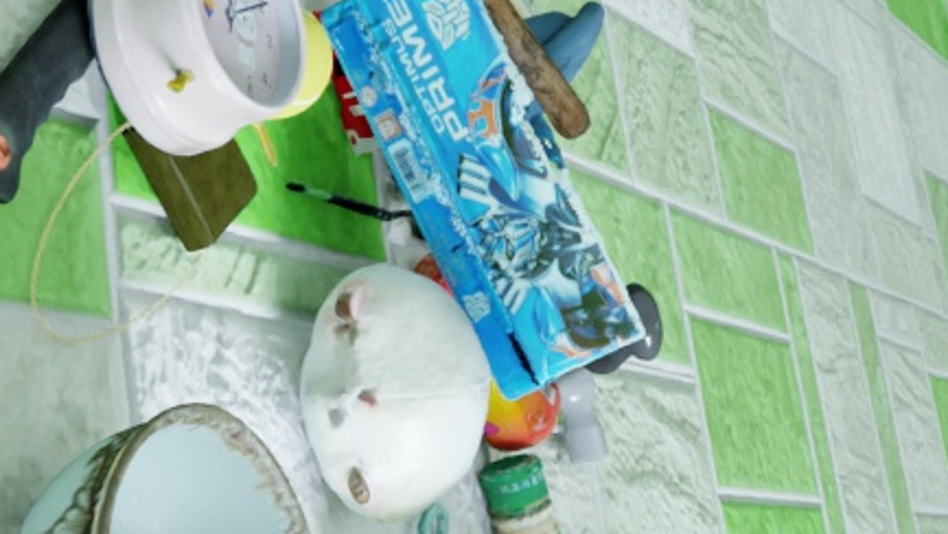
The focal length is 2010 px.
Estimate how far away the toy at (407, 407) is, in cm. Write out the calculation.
Opposite edges: (385, 262), (385, 522)
Actual size across the view ≈ 14.4 cm
Apparent size = 522 - 262 = 260 px
Distance = focal length * actual size / apparent size = 2010 * 14.4 / 260 = 111.3 cm
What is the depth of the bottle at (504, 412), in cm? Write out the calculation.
Opposite edges: (428, 253), (509, 453)
Actual size across the view ≈ 13.5 cm
Apparent size = sqrt((509 - 428)^2 + (453 - 253)^2) = 216 px
Distance = focal length * actual size / apparent size = 2010 * 13.5 / 216 = 125.6 cm
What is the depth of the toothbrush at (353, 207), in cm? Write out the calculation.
Opposite edges: (285, 183), (421, 233)
Actual size across the view ≈ 8.8 cm
Apparent size = sqrt((421 - 285)^2 + (233 - 183)^2) = 145 px
Distance = focal length * actual size / apparent size = 2010 * 8.8 / 145 = 122.0 cm
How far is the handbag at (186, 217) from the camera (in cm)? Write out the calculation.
Opposite edges: (231, 140), (69, 344)
Actual size across the view ≈ 12.7 cm
Apparent size = sqrt((231 - 69)^2 + (344 - 140)^2) = 260 px
Distance = focal length * actual size / apparent size = 2010 * 12.7 / 260 = 98.2 cm
